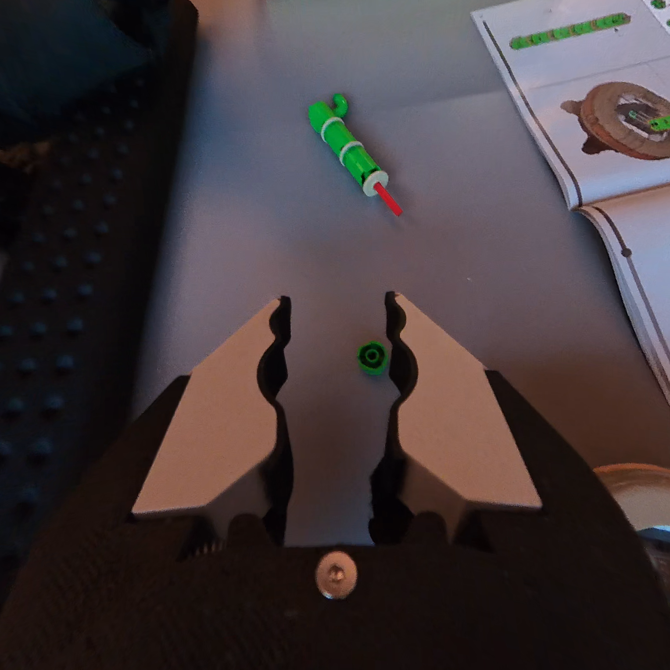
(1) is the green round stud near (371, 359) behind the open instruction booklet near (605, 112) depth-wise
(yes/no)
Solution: No.
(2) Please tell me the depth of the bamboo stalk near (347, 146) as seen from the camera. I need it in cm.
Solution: Roughly 22.2 cm.
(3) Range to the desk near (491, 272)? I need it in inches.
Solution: Roughly 7.7 in.
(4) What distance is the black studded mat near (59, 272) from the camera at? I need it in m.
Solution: Roughly 0.216 m.
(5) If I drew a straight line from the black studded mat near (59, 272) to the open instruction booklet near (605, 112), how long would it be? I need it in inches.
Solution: Roughly 13.9 in.
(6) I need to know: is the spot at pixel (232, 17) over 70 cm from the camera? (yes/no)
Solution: No.
